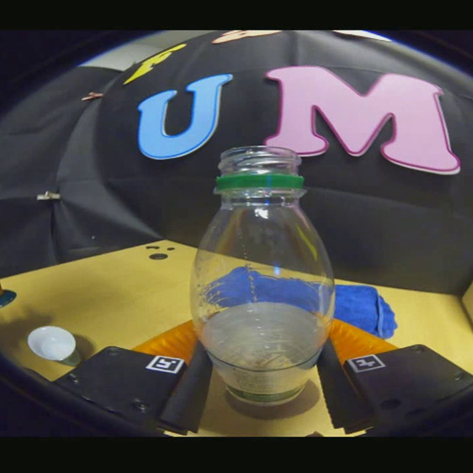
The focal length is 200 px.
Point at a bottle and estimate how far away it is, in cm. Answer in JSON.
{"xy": [260, 272], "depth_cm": 7.6}
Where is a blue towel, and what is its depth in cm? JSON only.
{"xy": [361, 309], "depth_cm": 32.4}
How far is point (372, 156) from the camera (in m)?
0.299
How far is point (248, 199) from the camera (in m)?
0.078
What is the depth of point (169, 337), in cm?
10.0
